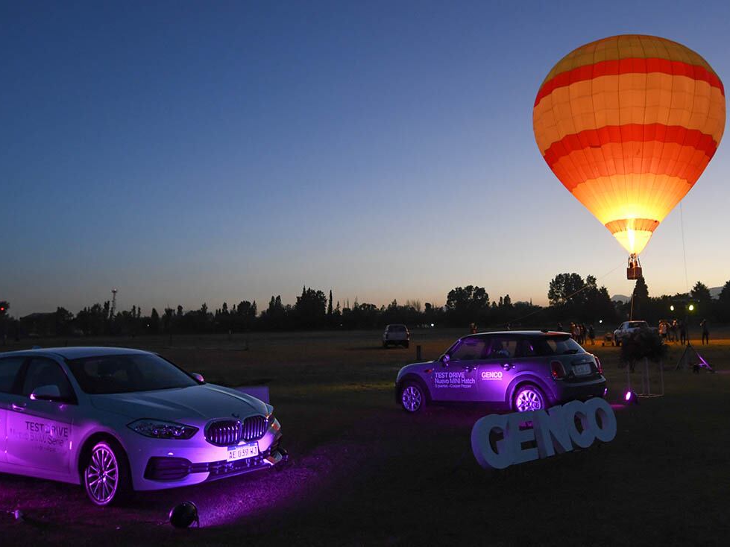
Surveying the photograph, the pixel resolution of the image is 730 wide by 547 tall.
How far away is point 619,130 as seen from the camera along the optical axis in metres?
29.6

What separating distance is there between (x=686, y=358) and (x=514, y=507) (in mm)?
19484

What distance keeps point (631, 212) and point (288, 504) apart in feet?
95.1

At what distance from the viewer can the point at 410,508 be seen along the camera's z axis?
6828 mm

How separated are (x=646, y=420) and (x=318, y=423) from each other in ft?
18.5

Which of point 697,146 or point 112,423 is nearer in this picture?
point 112,423

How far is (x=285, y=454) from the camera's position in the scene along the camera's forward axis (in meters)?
7.98

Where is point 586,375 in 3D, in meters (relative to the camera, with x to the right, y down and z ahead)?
(3.92, 1.80, 12.55)

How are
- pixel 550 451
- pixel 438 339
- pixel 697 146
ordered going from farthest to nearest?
pixel 438 339 → pixel 697 146 → pixel 550 451

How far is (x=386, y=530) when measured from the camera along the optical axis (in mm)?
6119

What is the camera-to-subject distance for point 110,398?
7.36 metres

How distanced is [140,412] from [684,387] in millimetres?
14784

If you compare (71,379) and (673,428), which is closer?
(71,379)

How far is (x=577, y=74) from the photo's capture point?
98.3 feet

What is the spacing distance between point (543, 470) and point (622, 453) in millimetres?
1487

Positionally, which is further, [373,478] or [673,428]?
[673,428]

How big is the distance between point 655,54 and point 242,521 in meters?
28.3

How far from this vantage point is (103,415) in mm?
7121

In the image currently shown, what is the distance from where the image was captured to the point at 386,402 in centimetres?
1568

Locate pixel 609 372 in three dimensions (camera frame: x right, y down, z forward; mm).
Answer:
(8138, 3316, 23605)

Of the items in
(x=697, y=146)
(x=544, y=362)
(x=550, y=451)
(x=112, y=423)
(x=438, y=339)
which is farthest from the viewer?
(x=438, y=339)

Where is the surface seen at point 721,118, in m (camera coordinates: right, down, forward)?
(15.41, -6.69, 30.72)

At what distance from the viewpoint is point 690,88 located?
28.9 meters
